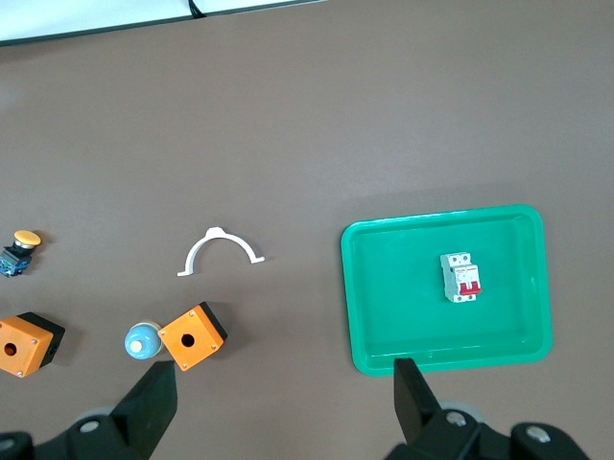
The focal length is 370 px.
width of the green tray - 0.330m.
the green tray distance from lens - 0.646m.
